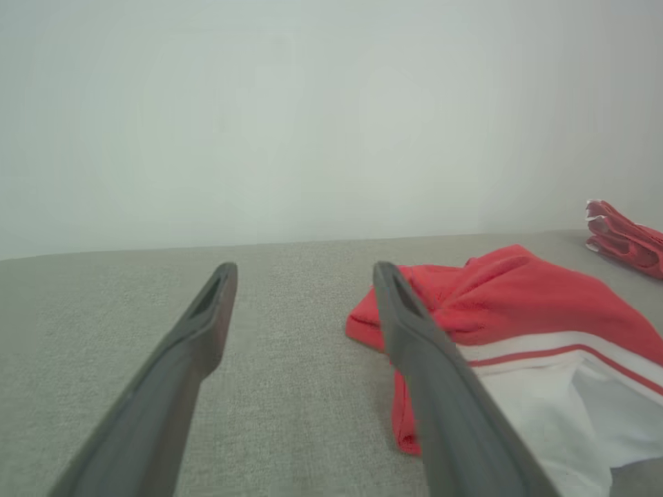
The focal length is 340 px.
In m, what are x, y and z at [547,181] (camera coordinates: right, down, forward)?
(0.424, -0.133, 0.694)

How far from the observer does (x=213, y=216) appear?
0.55 meters

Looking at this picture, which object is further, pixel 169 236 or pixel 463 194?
pixel 463 194

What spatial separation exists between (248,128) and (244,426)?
1.421 ft

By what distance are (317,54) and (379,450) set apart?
0.50m

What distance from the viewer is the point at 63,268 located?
346 millimetres

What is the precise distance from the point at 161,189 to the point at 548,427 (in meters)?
0.54

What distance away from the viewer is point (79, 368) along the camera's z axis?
219 millimetres

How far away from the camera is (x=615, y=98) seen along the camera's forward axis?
2.143 feet

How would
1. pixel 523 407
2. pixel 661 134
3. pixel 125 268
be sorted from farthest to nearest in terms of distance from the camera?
1. pixel 661 134
2. pixel 125 268
3. pixel 523 407

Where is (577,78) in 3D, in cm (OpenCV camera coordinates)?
(43.0, -29.9, 61.7)

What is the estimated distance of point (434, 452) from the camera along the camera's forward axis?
0.214 ft

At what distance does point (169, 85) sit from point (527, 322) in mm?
508

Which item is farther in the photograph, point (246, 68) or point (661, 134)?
point (661, 134)

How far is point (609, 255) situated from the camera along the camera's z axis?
46.2 centimetres

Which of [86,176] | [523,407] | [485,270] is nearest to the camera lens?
[523,407]

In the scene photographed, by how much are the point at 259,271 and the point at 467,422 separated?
31.2 cm

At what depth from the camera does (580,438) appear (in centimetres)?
17.1

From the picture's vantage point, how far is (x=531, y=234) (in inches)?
21.11

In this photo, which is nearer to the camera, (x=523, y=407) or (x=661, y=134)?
(x=523, y=407)

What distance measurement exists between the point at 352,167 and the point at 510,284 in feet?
1.39

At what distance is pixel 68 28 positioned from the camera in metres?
0.40

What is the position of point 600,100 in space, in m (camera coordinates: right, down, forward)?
(0.494, -0.273, 0.647)
